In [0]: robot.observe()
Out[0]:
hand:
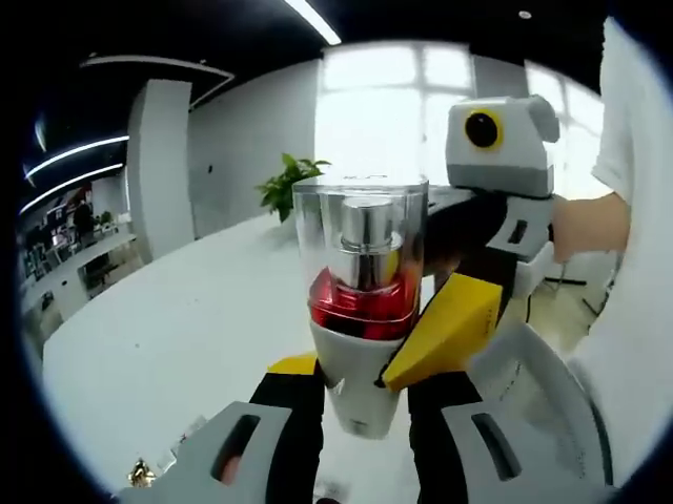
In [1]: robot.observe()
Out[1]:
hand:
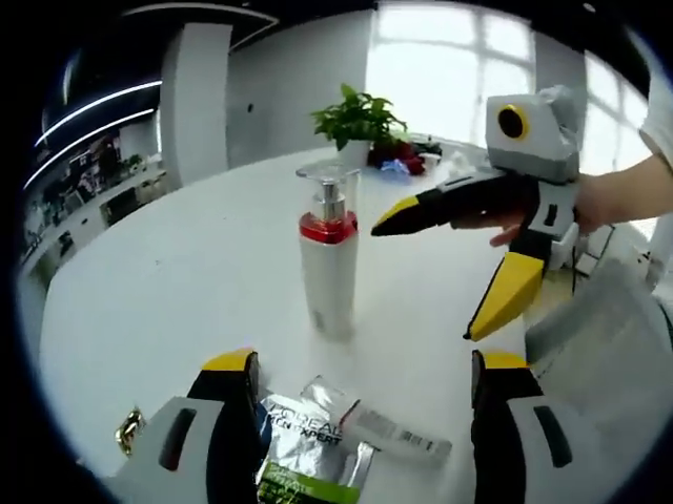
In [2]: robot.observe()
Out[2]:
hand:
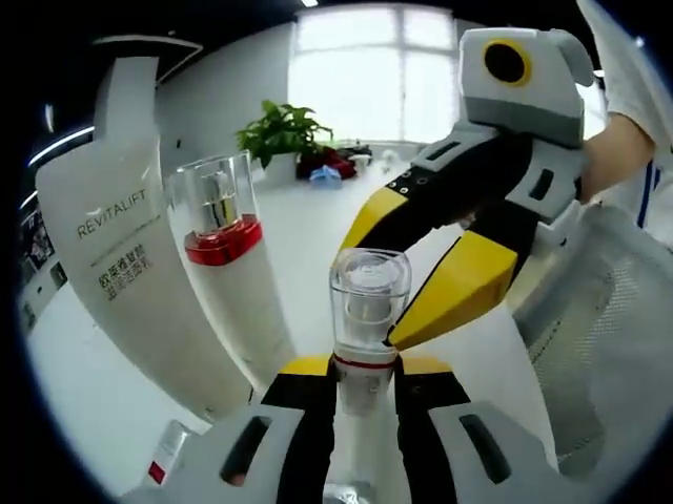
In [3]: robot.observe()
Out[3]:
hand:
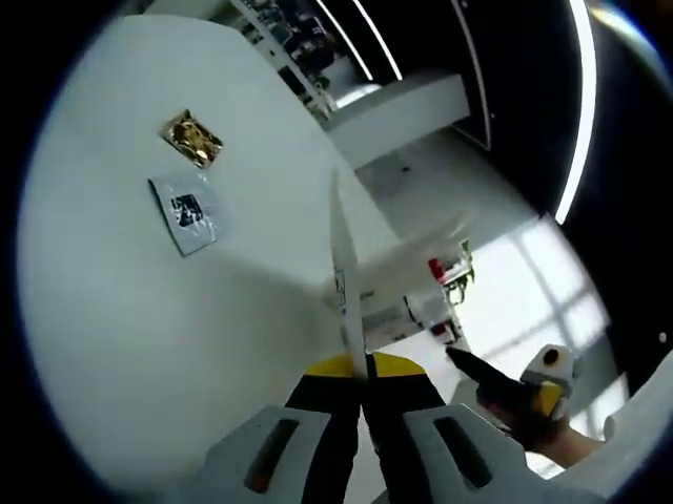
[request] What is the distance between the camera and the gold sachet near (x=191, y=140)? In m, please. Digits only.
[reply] 0.14
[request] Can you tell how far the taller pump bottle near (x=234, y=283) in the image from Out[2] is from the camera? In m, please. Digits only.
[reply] 0.09
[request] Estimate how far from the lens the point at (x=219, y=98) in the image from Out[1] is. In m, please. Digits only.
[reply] 1.68
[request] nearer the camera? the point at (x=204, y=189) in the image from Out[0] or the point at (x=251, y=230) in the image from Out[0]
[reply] point at (x=251, y=230) in the image from Out[0]
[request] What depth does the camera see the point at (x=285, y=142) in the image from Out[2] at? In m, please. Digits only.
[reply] 0.68
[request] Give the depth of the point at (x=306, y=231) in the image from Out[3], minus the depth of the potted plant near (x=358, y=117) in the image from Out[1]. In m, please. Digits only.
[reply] -0.51
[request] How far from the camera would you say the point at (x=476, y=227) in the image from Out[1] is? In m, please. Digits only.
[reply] 0.18
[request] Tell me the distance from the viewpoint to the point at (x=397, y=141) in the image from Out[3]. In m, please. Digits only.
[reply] 2.60
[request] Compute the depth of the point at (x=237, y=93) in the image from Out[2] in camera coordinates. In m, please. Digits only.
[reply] 1.66
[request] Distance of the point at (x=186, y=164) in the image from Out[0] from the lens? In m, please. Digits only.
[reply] 1.95
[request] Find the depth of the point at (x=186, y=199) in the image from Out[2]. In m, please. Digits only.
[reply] 0.07
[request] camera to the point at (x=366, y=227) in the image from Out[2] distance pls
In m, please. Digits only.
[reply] 0.10
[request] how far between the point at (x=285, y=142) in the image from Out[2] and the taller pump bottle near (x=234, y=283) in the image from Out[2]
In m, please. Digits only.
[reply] 0.76
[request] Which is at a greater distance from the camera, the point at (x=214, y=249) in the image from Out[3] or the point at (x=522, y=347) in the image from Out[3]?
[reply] point at (x=522, y=347) in the image from Out[3]
